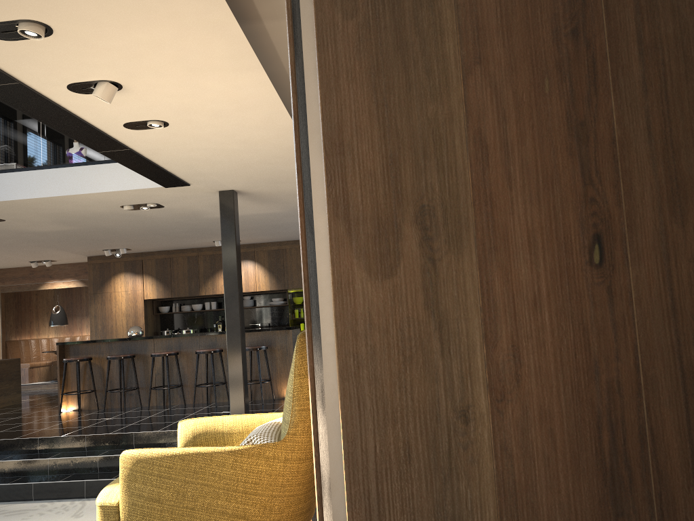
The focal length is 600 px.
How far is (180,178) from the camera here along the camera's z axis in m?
6.32

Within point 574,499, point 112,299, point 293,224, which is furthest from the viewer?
point 112,299

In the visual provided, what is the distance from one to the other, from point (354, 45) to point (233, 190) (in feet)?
19.3

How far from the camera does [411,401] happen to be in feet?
4.01

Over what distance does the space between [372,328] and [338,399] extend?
0.53ft

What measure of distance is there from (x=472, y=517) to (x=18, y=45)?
3.29 metres

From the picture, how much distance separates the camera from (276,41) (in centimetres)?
405

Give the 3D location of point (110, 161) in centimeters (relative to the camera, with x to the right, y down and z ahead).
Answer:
(-267, -121, 679)

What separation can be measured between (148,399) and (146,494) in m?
7.07

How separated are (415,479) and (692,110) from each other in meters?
0.93

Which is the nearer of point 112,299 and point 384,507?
point 384,507

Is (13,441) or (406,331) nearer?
(406,331)

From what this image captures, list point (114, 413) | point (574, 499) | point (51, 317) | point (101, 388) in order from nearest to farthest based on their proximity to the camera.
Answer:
point (574, 499), point (114, 413), point (101, 388), point (51, 317)

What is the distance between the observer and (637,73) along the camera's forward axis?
123cm

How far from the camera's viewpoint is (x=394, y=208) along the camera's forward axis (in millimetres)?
1253

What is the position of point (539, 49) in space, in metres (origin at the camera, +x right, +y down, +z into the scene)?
(0.40, -0.46, 1.25)

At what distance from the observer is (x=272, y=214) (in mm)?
8843

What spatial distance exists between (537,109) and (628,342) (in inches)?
19.9

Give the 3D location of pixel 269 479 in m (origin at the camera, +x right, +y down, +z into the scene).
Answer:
(-0.30, 0.81, 2.30)

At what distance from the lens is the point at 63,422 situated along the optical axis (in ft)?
25.8

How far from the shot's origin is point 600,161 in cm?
122

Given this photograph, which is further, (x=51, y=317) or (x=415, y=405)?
(x=51, y=317)

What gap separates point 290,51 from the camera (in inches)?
51.6
